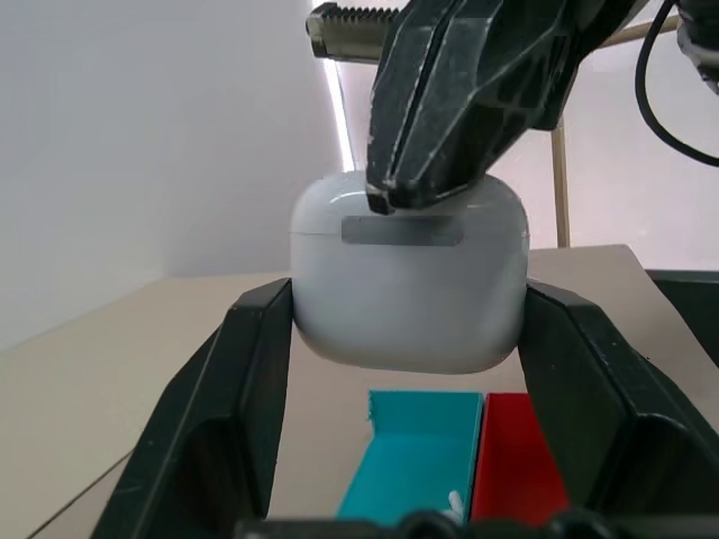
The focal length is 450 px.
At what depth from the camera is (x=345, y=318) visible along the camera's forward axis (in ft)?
0.301

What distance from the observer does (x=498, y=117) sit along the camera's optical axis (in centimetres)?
7.0

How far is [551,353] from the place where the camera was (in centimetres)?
7.8

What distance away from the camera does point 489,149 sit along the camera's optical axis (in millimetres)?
73

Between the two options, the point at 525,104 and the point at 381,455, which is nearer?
the point at 525,104

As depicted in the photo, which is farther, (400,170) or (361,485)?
(361,485)

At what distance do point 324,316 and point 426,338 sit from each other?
22 millimetres

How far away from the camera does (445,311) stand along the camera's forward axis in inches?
3.42

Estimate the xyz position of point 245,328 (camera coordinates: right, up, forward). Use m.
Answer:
(-0.019, -0.009, 0.074)

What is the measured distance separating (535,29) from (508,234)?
0.034m

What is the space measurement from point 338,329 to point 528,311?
3.8 centimetres

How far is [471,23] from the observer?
0.067 m

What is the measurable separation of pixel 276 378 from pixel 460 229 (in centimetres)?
4.4

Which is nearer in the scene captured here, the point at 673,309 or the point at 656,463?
the point at 656,463

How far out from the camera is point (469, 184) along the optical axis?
0.258 feet

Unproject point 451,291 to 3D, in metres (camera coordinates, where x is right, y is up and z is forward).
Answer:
(0.018, -0.004, 0.086)

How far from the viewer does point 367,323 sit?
0.299 ft
